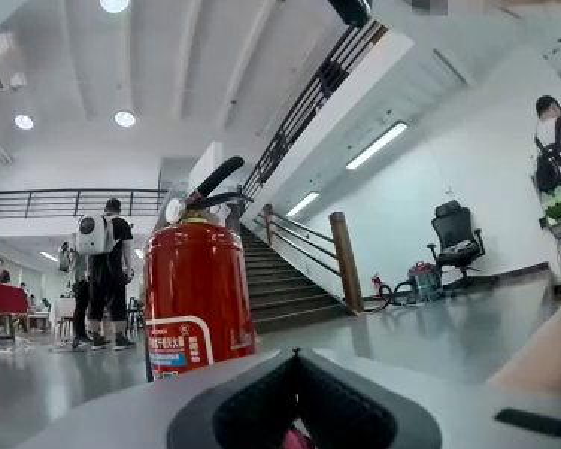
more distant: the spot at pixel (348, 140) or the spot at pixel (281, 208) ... The spot at pixel (281, 208)
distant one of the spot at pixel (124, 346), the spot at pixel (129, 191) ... The spot at pixel (129, 191)
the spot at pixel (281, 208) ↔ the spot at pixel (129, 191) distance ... 13.6 ft
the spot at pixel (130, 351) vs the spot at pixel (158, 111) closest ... The spot at pixel (130, 351)
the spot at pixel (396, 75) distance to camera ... 6.4 ft
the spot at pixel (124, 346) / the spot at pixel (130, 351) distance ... 0.4 ft
